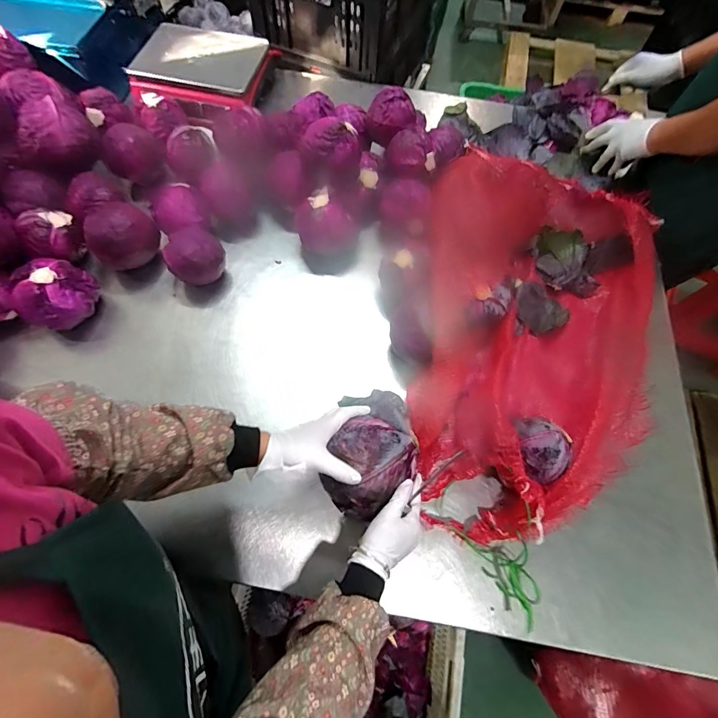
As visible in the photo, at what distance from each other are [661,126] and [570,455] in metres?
0.749

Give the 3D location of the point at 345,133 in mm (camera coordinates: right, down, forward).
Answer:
(-26, -420, 706)

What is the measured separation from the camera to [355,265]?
0.845 metres

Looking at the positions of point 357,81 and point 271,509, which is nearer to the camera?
point 271,509

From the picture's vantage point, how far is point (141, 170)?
0.868m

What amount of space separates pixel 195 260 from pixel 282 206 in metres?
0.260

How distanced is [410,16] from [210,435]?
1374 mm

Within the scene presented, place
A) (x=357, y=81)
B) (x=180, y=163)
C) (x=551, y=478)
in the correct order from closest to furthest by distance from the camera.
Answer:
(x=551, y=478)
(x=180, y=163)
(x=357, y=81)

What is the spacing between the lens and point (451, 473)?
63.7cm

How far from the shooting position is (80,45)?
0.874 meters

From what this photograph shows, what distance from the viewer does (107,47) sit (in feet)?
3.059

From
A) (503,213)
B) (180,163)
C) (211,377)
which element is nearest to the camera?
(211,377)

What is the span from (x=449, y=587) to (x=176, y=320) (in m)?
0.692

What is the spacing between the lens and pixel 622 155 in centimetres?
89.2

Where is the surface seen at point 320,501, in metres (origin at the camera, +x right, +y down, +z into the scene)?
(-0.065, 0.240, 0.637)

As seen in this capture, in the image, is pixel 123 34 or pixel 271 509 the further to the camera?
pixel 123 34

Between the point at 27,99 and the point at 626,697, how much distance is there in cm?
193.9

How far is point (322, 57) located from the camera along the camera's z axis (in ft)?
3.662

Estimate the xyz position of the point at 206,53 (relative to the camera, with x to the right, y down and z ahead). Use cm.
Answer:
(-39.3, -78.6, 97.3)

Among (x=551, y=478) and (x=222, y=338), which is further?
(x=222, y=338)

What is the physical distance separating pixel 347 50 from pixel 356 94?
107 mm

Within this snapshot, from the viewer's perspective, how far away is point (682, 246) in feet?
2.864

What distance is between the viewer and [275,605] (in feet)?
3.530
